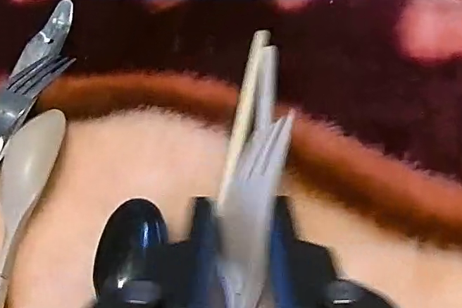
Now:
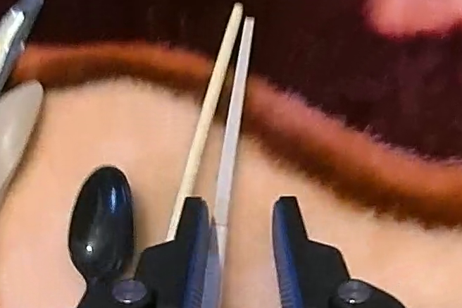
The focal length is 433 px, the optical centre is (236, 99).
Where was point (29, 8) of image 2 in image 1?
[56, 35]
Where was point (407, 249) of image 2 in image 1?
[452, 278]
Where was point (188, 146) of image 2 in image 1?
[219, 177]
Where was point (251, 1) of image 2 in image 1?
[280, 28]
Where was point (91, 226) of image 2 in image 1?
[120, 262]
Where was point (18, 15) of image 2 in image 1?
[45, 41]
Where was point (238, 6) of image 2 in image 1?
[262, 33]
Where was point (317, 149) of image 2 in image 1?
[355, 178]
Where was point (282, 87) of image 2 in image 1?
[316, 116]
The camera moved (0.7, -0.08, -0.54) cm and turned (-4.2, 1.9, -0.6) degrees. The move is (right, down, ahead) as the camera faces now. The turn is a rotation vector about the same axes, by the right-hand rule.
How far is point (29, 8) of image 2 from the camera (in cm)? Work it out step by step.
Match in image 1: (56, 35)
Lens distortion: too large to triangulate
Depth by eye ≈ 20.7 cm
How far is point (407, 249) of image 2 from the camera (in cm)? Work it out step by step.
Match in image 1: (452, 278)
Lens distortion: too large to triangulate
Depth by eye ≈ 12.0 cm
